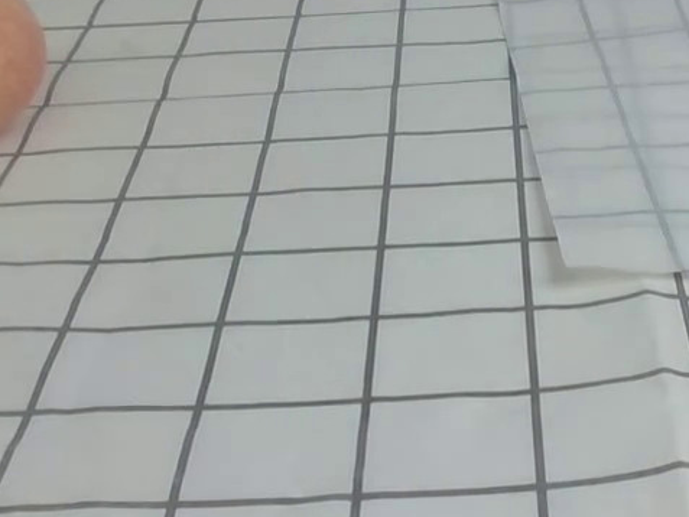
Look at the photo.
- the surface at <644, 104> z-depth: 19.6in.
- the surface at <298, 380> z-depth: 15.0in.
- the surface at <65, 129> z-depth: 21.2in.
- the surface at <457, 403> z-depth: 14.2in.
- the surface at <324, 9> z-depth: 24.4in.
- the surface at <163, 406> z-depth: 14.9in.
